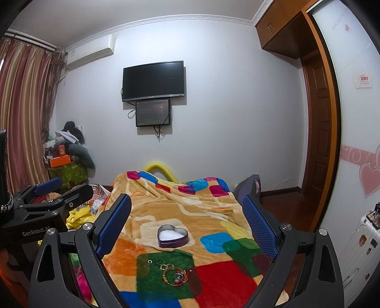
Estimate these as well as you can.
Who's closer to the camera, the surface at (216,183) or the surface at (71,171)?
surface at (216,183)
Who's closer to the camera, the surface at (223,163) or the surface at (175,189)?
surface at (175,189)
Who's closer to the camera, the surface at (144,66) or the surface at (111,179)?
surface at (144,66)
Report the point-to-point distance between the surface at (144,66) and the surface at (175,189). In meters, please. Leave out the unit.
1.41
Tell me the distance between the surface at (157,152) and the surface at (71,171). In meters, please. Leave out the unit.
1.14
